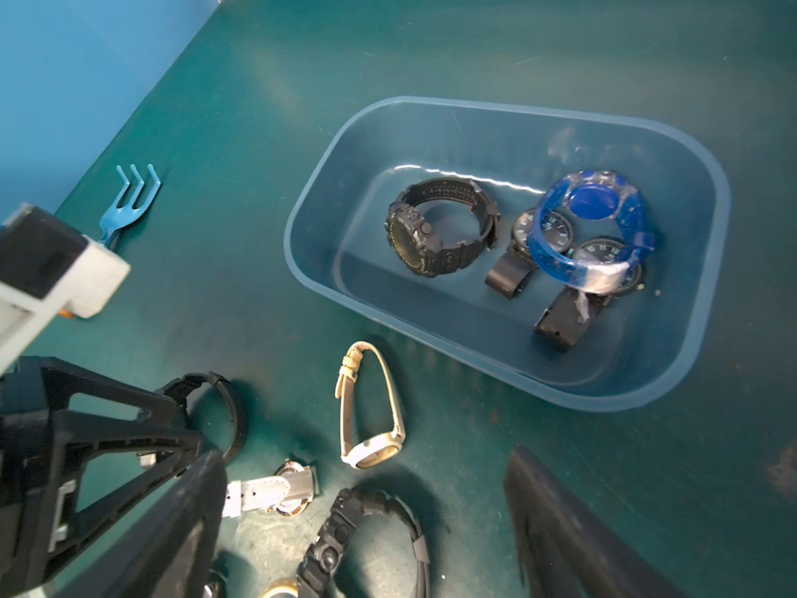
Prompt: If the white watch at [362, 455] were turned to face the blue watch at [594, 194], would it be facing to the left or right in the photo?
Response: right

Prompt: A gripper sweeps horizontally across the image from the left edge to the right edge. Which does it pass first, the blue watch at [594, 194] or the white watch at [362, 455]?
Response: the white watch

